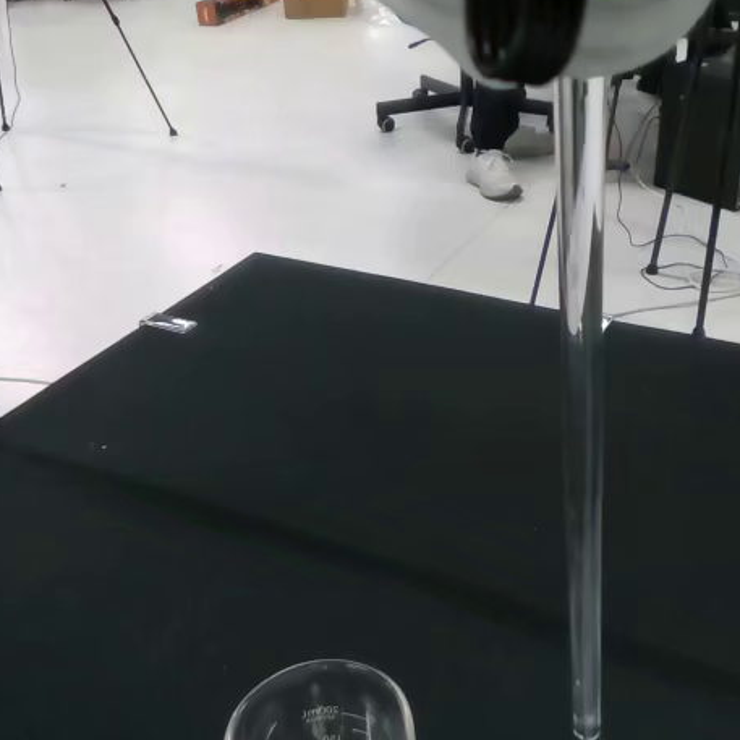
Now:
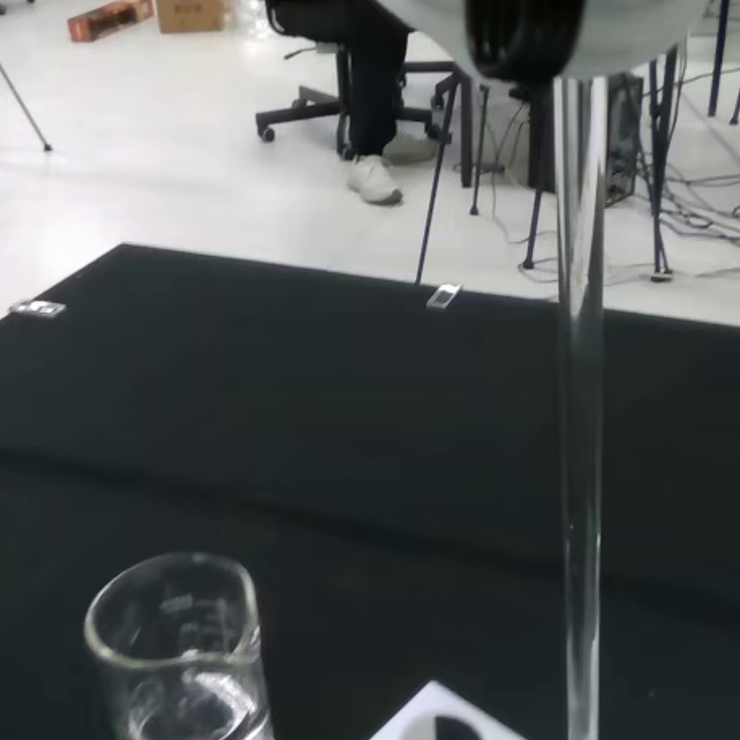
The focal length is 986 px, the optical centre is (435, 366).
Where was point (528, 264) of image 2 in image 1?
[652, 269]
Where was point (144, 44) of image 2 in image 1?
[270, 29]
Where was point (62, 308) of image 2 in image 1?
[192, 325]
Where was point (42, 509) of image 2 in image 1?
[169, 556]
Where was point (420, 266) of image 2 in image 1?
[539, 270]
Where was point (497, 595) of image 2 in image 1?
[671, 706]
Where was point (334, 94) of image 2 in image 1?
[455, 84]
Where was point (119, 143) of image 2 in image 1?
[242, 129]
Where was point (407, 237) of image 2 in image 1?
[526, 236]
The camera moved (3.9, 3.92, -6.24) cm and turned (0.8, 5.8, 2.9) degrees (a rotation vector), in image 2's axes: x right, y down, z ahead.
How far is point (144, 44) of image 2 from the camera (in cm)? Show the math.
Match in image 1: (270, 29)
Lens distortion: small
With the camera's turn undone = (270, 29) rotated by (-0.8, -5.8, -2.9) degrees = (149, 48)
Disparity in x = 149 - 144 = 5 px, too small to triangulate
Depth ≈ 498.9 cm
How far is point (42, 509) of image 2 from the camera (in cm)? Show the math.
Match in image 1: (169, 556)
Lens distortion: small
With the camera's turn undone = (169, 556) rotated by (-0.8, -5.8, -2.9) degrees = (68, 593)
Disparity in y = 593 - 509 = 84 px
Pixels from centre = 593 - 366 = 227 px
Depth = (focal length × move down - pixels from centre × move ahead) / disparity = (986 × 3.92 - 227 × (-6.24)) / 84 = (3865.12 - (-1416.48)) / 84 = 5281.6 / 84 = 62.9 cm
